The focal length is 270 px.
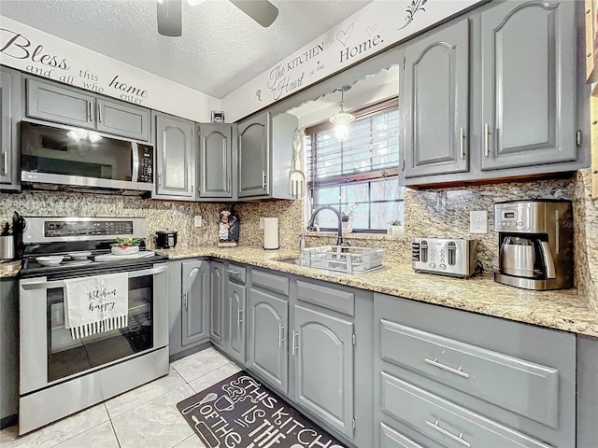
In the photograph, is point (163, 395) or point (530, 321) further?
point (163, 395)

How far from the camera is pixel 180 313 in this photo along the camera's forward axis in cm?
227

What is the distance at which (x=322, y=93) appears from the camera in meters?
1.91

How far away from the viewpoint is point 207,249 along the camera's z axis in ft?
8.51

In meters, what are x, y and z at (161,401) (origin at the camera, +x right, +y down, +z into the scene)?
(-0.91, 1.17, 1.76)

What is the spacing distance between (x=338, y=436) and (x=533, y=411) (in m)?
0.99

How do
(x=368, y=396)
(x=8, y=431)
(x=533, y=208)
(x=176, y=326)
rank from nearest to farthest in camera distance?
(x=533, y=208), (x=368, y=396), (x=8, y=431), (x=176, y=326)

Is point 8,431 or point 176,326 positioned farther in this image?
point 176,326

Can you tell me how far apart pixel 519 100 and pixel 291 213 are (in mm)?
1833

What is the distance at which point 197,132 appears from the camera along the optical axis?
2.72 meters

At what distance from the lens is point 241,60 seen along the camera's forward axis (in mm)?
2254

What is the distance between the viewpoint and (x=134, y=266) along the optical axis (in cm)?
190

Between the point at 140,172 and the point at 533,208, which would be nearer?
the point at 533,208

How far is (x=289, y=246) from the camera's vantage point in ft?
8.59

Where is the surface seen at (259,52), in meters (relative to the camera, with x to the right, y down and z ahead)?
(-0.32, -1.38, 2.15)

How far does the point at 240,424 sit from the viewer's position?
158 centimetres

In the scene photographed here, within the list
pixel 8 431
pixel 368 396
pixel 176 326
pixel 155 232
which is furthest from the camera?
pixel 155 232

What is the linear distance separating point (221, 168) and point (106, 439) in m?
2.19

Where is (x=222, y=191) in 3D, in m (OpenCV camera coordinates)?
(-0.78, -0.33, 2.75)

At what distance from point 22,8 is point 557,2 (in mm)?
2876

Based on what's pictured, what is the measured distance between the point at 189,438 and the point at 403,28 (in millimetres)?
2549

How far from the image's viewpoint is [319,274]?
1.46 m

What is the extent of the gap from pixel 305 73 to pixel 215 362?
2440 millimetres
